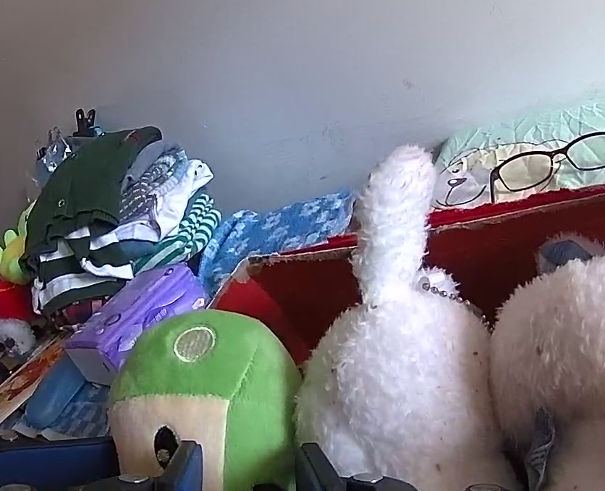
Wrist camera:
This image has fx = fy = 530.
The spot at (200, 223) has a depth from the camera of 0.757 m.
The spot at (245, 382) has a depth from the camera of 0.168 m.
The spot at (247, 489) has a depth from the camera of 0.154 m.
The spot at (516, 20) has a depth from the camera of 0.526 m.
